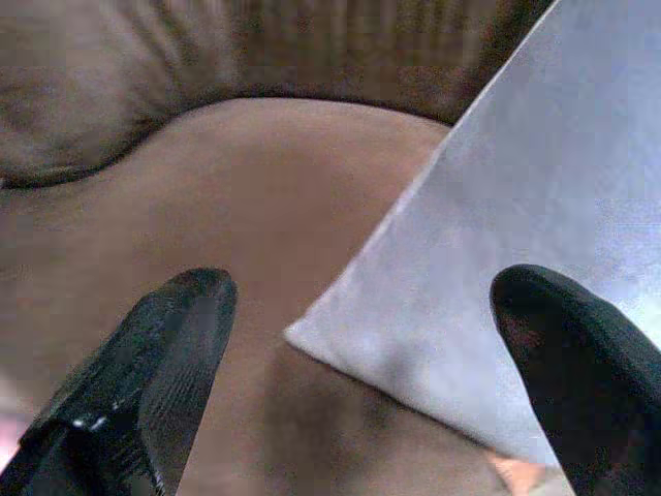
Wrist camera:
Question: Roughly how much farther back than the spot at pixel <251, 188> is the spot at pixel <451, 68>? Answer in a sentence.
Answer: The front-to-back separation from the spot at pixel <251, 188> back to the spot at pixel <451, 68> is 11.8 centimetres.

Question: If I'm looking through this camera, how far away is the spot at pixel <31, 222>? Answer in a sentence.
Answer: The range from the camera to the spot at pixel <31, 222> is 45.1 centimetres.

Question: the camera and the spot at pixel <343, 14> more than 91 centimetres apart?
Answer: Nope

